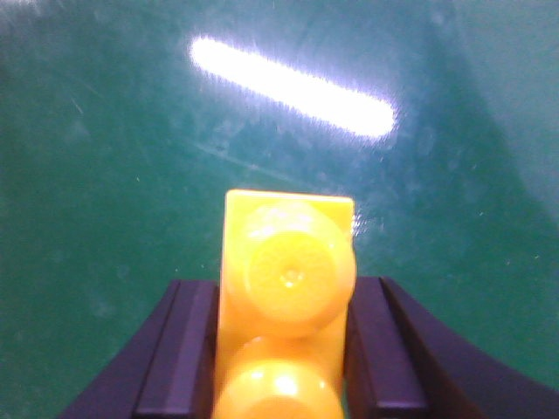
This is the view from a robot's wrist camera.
Operator: For this image, determine the depth of pixel (x=518, y=33).
Robot: 0.380 metres
Operator: What is the distance between the camera and pixel (x=246, y=344)?
Robot: 0.101 metres
Operator: What depth does the camera see pixel (x=391, y=24) at?
Robot: 0.370 metres
Operator: Roughly how far is pixel (x=518, y=33) from pixel (x=391, y=24) in the actual scene?
Robot: 0.113 metres
Operator: What distance separates pixel (x=261, y=358) from pixel (x=384, y=298)?
Robot: 0.032 metres
Operator: Which would the camera see as farther away: pixel (x=354, y=187) or pixel (x=261, y=358)?
Robot: pixel (x=354, y=187)
Operator: Which object, pixel (x=47, y=98) or pixel (x=384, y=298), has more distance to the camera?
Robot: pixel (x=47, y=98)
Operator: Estimate how far pixel (x=354, y=187) lies from pixel (x=246, y=344) in the physical scene.
Robot: 0.228 metres
